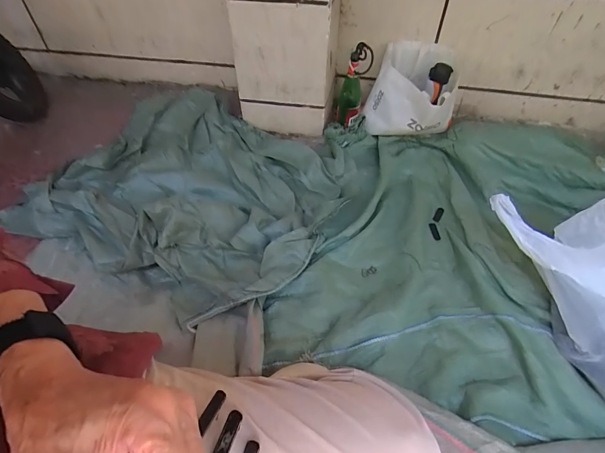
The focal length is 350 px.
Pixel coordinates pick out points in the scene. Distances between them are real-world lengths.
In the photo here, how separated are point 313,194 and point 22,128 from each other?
100.1 centimetres

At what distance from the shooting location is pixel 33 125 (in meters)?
1.156

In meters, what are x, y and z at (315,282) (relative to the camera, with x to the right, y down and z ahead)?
(0.030, 0.127, 0.796)

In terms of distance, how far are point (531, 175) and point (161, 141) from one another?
108.8cm

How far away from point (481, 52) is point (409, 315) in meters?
0.968

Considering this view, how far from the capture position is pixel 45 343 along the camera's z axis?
223 mm

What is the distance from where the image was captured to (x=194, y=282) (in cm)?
78.4

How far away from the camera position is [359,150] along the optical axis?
110.8cm

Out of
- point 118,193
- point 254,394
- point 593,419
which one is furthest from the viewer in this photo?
point 118,193

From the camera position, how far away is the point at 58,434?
0.171 metres

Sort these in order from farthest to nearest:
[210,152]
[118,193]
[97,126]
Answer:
[97,126], [210,152], [118,193]

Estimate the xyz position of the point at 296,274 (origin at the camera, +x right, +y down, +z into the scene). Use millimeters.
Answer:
(-14, 108, 786)

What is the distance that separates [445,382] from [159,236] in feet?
2.178

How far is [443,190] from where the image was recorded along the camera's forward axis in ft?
3.340

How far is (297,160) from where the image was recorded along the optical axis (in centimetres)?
101.9

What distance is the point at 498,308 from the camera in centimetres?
75.6

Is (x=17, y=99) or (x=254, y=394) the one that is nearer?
(x=254, y=394)

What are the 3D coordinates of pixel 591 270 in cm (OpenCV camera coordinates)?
(57.5, 8.7, 69.3)

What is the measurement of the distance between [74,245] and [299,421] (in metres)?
0.832

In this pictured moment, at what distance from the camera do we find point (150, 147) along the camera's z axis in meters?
1.050

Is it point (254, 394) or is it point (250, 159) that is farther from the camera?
point (250, 159)

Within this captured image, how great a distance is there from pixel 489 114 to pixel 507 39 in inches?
9.44

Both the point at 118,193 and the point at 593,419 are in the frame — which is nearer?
the point at 593,419
